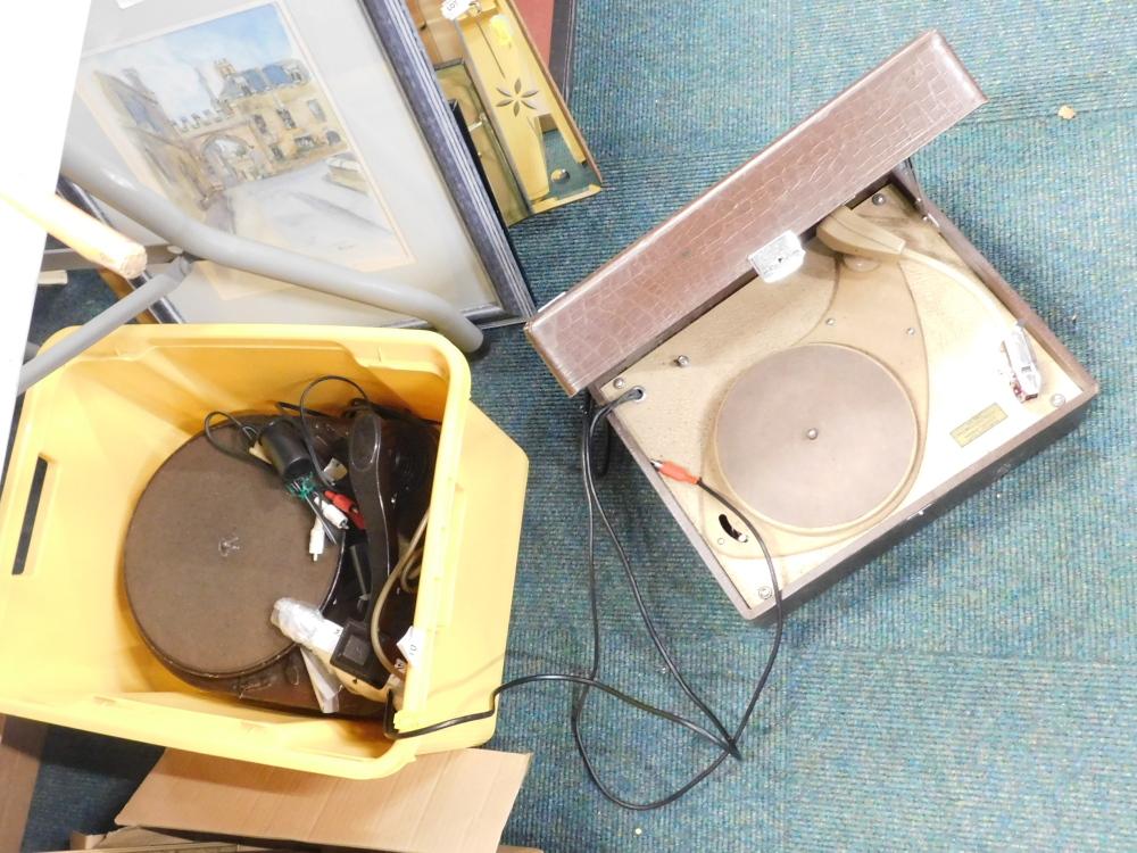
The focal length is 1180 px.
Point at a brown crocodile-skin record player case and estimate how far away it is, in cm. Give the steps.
Location: (722, 273)
Edge pixels: (627, 441), (981, 105)
Span in pixels = sqrt((981 - 627)^2 + (441 - 105)^2) = 488 px
True span: about 41.3 cm
Depth = focal length * true span / span in pixels = 1180 * 41.3 / 488 = 99.9 cm
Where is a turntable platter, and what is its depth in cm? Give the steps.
Location: (220, 560)
Edge pixels: (215, 428), (224, 673)
Span in pixels = sqrt((224 - 215)^2 + (673 - 428)^2) = 245 px
True span: about 24.1 cm
Depth = focal length * true span / span in pixels = 1180 * 24.1 / 245 = 116.1 cm
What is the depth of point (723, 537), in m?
1.16
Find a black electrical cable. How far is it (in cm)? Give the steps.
Location: (578, 680)
Edge pixels: (214, 412), (741, 735)
Span in pixels = sqrt((741 - 214)^2 + (735 - 412)^2) = 618 px
True span: about 65.7 cm
Depth = focal length * true span / span in pixels = 1180 * 65.7 / 618 = 125.4 cm
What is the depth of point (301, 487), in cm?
114.5
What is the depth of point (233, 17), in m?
1.08
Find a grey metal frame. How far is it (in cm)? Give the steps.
Location: (226, 255)
Edge pixels: (73, 193), (479, 330)
Span in pixels = sqrt((479 - 73)^2 + (330 - 193)^2) = 428 px
True span: about 36.2 cm
Depth = focal length * true span / span in pixels = 1180 * 36.2 / 428 = 99.8 cm
